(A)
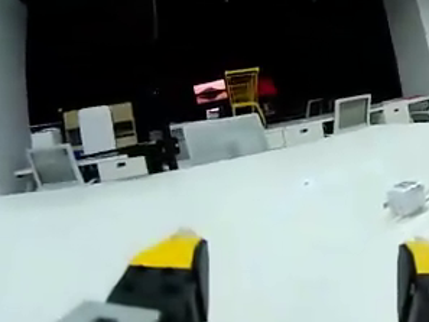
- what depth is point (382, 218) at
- 33.3 cm.
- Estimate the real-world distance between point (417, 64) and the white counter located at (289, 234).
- 412.0 cm.
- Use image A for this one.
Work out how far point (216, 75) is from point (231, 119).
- 248.6 cm.
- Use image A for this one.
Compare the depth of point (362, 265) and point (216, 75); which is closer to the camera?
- Point (362, 265).
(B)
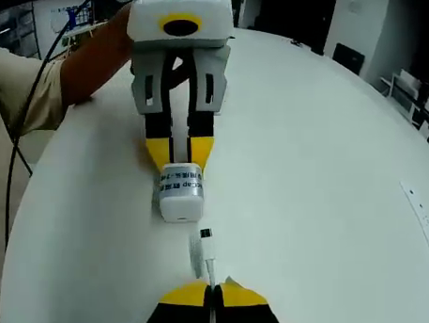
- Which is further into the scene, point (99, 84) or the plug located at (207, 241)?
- Point (99, 84).
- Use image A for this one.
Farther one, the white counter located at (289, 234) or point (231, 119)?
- Point (231, 119).
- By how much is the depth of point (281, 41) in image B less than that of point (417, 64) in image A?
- 208.9 cm.
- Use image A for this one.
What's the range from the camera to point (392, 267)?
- 22.7 cm.
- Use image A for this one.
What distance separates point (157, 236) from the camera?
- 46.3 cm.
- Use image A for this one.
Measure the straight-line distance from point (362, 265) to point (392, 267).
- 3.0 cm.
